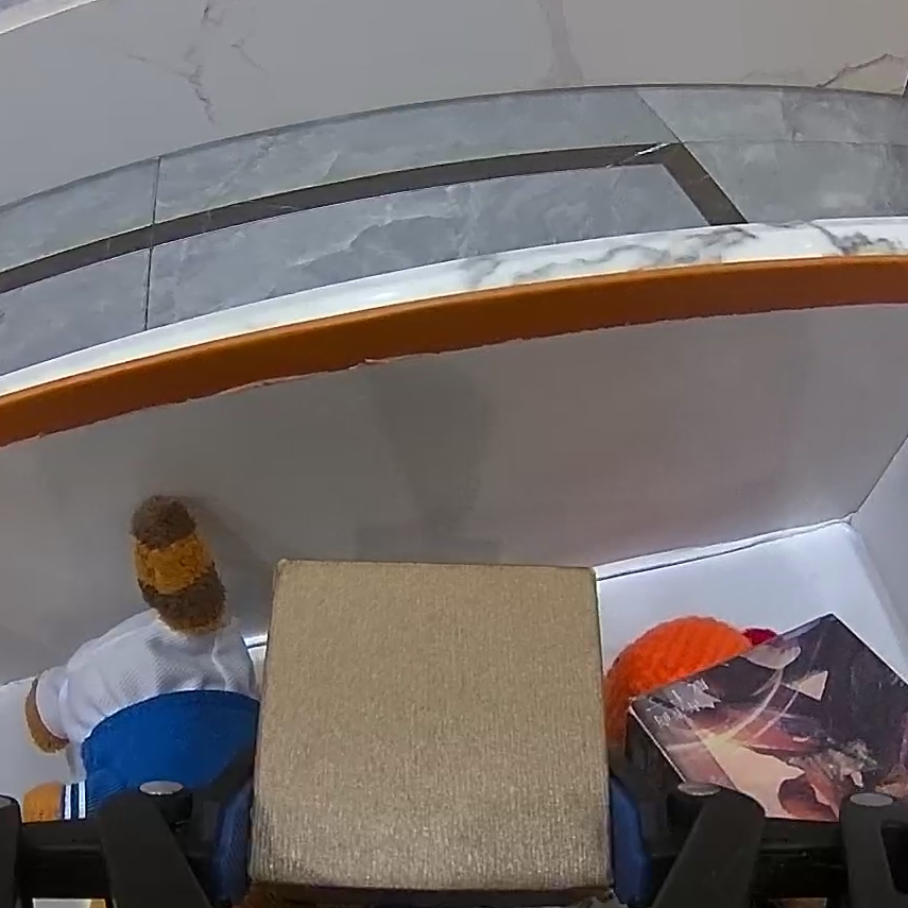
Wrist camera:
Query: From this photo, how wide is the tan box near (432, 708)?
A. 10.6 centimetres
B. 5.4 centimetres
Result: B. 5.4 centimetres
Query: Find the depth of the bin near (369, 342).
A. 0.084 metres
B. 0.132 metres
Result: B. 0.132 metres
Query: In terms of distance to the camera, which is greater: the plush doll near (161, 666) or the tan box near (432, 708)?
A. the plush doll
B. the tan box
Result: A. the plush doll
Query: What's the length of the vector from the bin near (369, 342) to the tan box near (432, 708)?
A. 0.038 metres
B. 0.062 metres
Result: B. 0.062 metres
